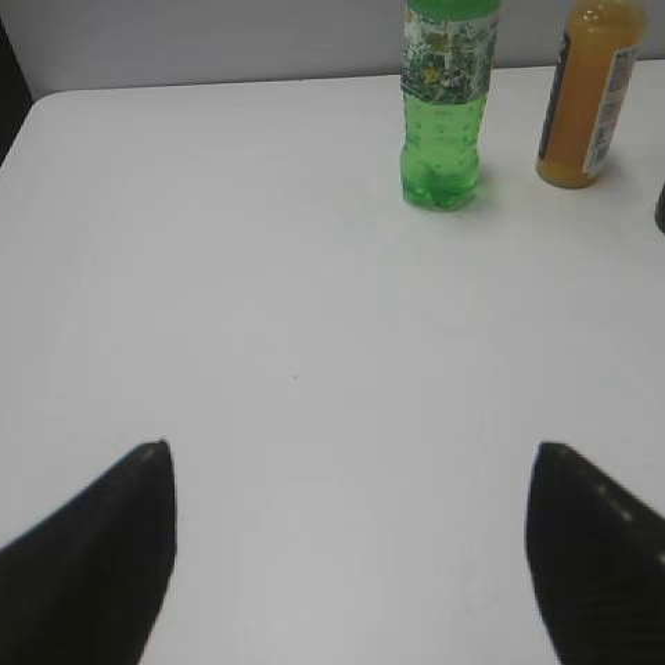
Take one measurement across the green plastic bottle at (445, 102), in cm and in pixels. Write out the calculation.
True size ≈ 5.7 cm
Endpoints: (404, 99), (484, 106)
Apparent size = √((484 - 404)² + (106 - 99)²) = 80 px
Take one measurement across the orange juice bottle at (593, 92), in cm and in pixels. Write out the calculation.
True size ≈ 4.9 cm
Endpoints: (554, 80), (622, 101)
Apparent size = √((622 - 554)² + (101 - 80)²) = 71 px
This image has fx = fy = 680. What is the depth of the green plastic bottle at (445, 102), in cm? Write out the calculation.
Depth = focal length × true size / apparent size = 680 × 5.7 / 80 = 48.5 cm
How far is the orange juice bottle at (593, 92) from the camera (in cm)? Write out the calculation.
Depth = focal length × true size / apparent size = 680 × 4.9 / 71 = 46.9 cm
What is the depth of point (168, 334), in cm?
46.4
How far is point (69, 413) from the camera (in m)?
0.42
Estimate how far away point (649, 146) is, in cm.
58.1
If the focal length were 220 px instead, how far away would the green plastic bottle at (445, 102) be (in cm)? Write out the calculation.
Depth = focal length × true size / apparent size = 220 × 5.7 / 80 = 15.7 cm
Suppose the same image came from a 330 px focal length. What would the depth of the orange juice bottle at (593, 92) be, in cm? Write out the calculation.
Depth = focal length × true size / apparent size = 330 × 4.9 / 71 = 22.8 cm
